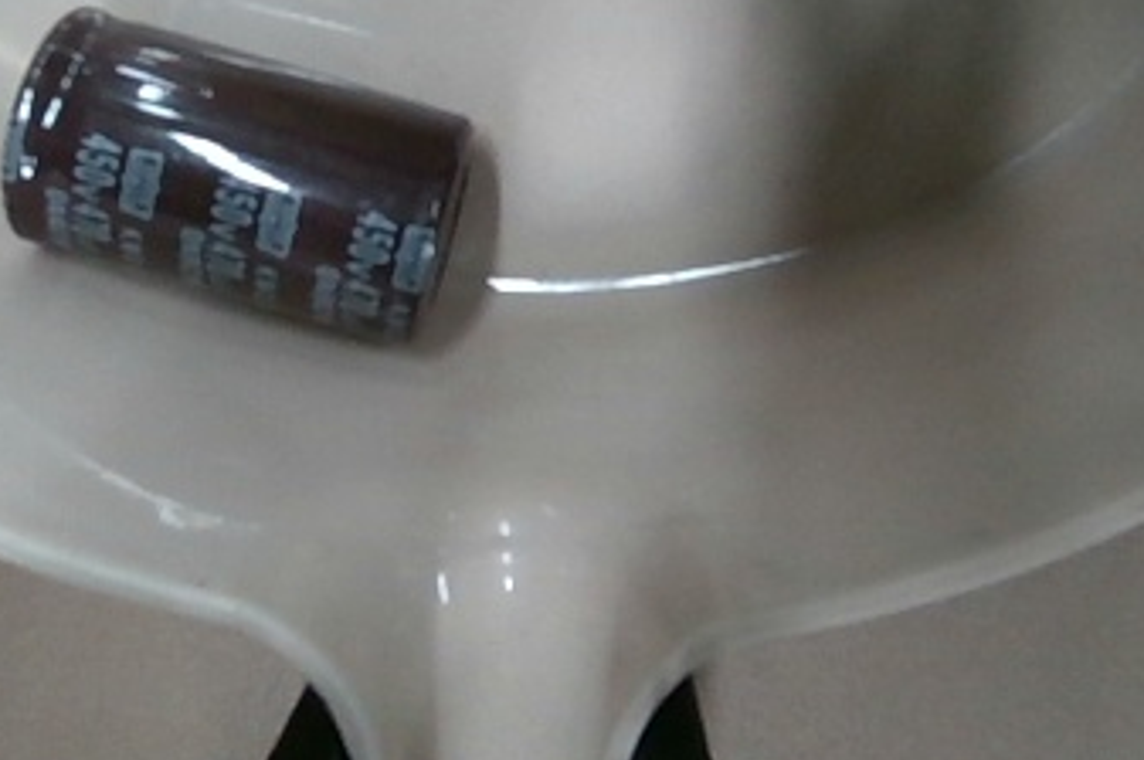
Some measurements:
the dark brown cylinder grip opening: 1.3 inches
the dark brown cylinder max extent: 2.4 inches
